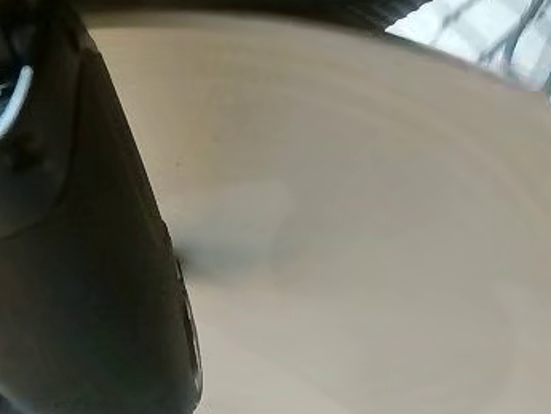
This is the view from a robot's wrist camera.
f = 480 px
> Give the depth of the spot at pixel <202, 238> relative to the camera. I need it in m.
0.130
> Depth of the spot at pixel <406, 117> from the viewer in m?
0.094
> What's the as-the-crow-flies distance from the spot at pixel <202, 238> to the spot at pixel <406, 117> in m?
0.061
